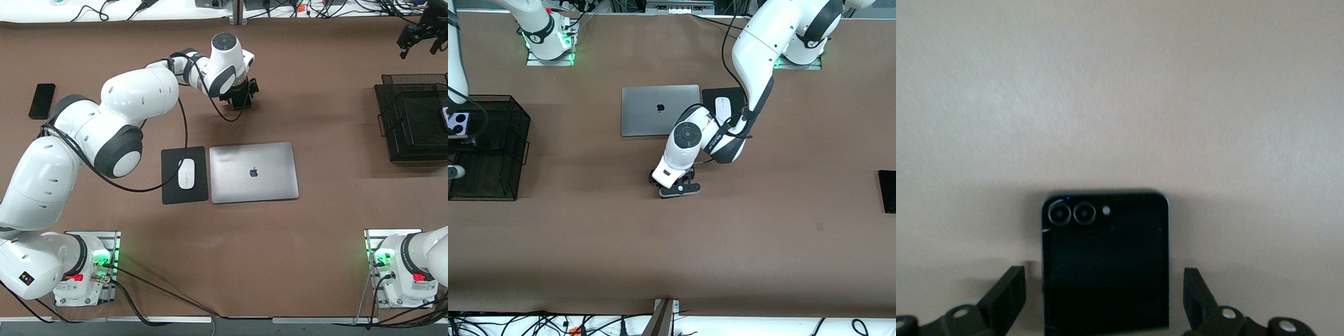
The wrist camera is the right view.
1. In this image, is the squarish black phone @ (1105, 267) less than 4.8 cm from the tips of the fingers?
yes
